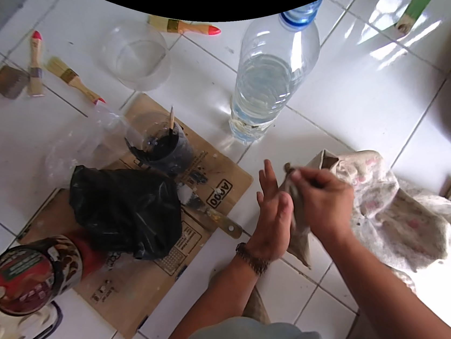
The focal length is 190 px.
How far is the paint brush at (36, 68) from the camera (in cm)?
46.0
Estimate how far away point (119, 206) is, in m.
0.316
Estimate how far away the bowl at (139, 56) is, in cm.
45.4
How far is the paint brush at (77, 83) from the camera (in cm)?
45.1
